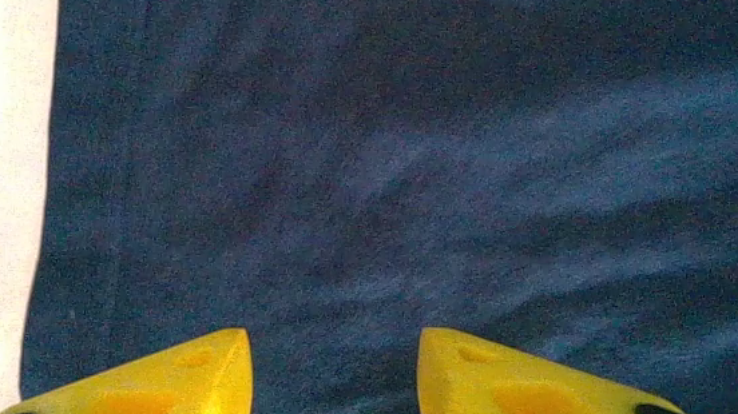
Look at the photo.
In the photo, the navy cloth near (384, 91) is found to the right of the gripper.
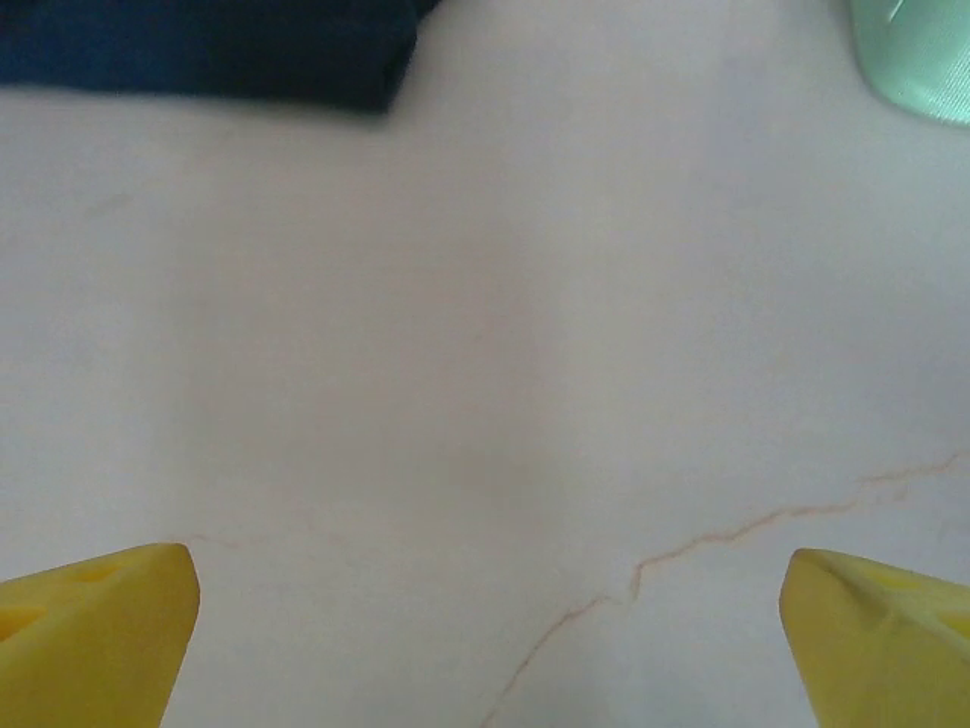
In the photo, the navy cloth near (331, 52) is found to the left of the gripper.
